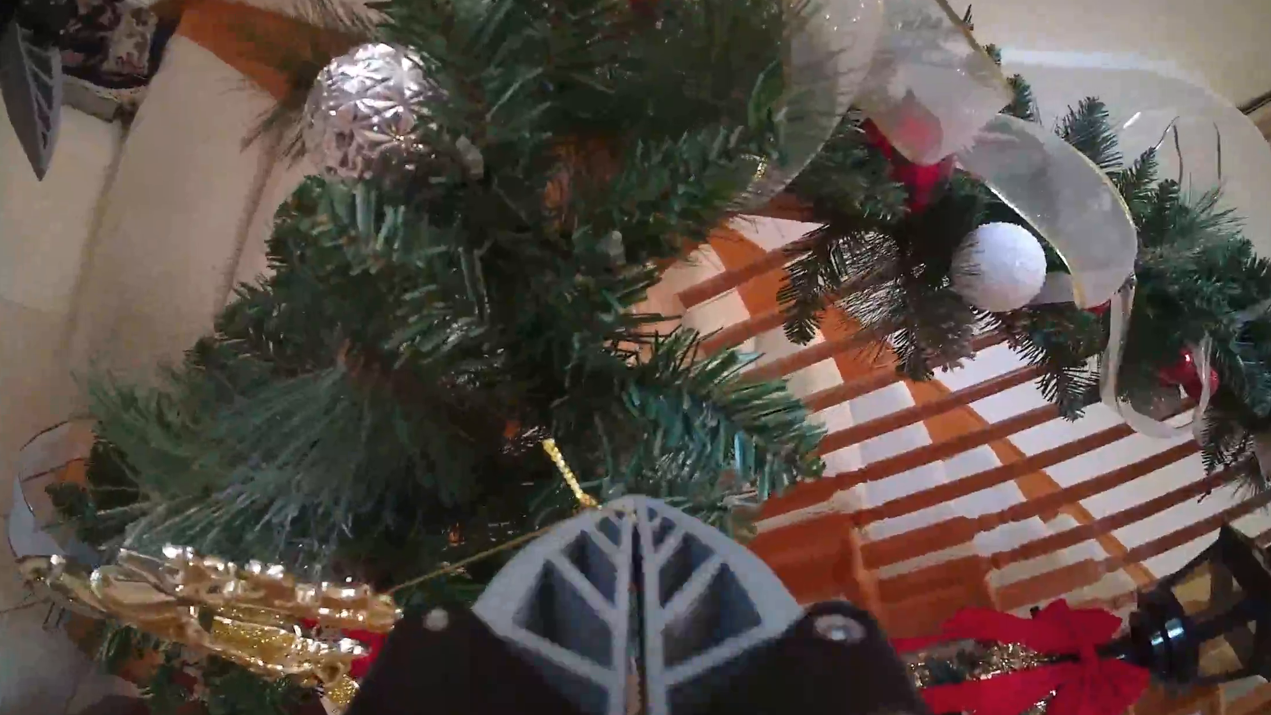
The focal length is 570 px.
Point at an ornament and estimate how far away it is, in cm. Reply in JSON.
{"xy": [999, 268], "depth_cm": 39.8}
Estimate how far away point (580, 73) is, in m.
0.231
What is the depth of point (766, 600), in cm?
7.9
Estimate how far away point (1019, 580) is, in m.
0.915
